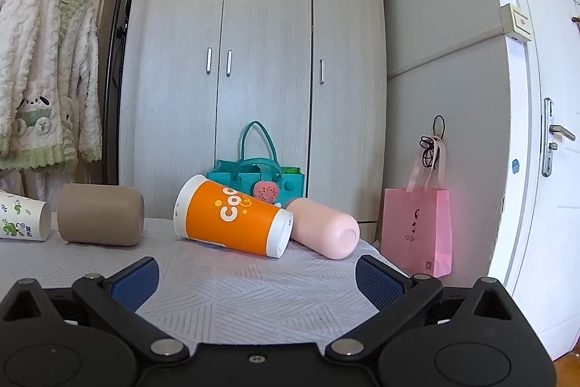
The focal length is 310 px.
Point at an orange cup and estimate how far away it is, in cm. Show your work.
Location: (214, 214)
Opposite edges: (176, 202), (291, 229)
Size in pixels = √((291 - 176)² + (229 - 202)²) = 118 px
Real size ≈ 14.8 cm
Depth = focal length × real size / size in pixels = 310 × 14.8 / 118 = 38.9 cm
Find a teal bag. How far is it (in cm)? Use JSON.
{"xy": [239, 175], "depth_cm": 90.6}
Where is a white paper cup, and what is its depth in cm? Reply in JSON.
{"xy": [14, 215], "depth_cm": 30.2}
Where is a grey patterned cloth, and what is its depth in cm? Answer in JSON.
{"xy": [214, 293], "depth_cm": 26.7}
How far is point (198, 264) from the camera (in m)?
0.328
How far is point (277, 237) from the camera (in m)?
0.346
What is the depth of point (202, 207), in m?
0.371
